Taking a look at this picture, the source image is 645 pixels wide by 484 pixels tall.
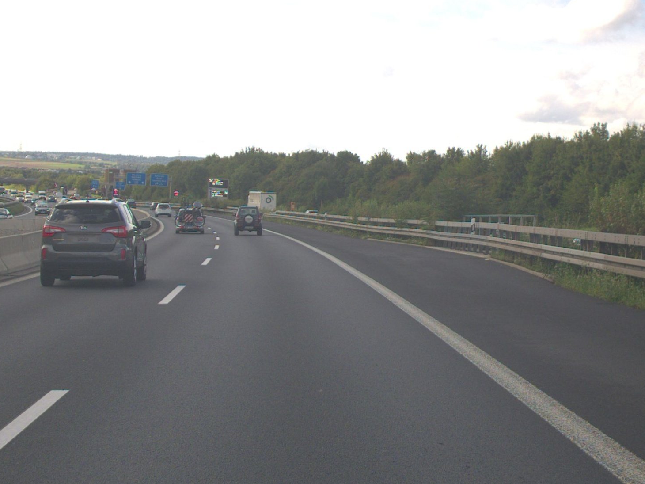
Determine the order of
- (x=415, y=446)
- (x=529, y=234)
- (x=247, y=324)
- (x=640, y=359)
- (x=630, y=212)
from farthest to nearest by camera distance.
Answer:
(x=529, y=234)
(x=630, y=212)
(x=247, y=324)
(x=640, y=359)
(x=415, y=446)

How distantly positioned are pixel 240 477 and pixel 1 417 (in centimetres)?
321

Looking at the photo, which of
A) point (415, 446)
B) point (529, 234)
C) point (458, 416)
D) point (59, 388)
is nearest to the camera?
point (415, 446)

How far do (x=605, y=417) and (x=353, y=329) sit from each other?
789 cm

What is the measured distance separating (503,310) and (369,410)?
39.5 ft

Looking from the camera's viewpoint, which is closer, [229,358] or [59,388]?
[59,388]

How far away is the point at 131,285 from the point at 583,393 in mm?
16613

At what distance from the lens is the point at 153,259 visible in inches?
1231

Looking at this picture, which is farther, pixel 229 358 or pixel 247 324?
pixel 247 324

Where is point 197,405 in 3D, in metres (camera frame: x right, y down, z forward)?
(-0.99, 1.29, 11.98)

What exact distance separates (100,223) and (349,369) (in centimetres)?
1382

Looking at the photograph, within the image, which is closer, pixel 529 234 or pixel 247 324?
pixel 247 324

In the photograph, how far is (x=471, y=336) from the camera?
60.5 ft

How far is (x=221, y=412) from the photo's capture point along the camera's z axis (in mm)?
11547

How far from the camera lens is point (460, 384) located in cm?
1355

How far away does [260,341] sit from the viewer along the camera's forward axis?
17.5 m

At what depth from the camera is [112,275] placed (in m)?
28.5

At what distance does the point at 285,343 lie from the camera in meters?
17.3

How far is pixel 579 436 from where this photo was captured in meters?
10.2

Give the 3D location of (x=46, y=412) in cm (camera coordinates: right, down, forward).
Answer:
(-208, 127, 1136)

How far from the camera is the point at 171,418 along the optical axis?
36.8 ft

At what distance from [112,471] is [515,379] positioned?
18.7ft

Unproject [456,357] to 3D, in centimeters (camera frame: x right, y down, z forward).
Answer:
(138, 118, 1565)
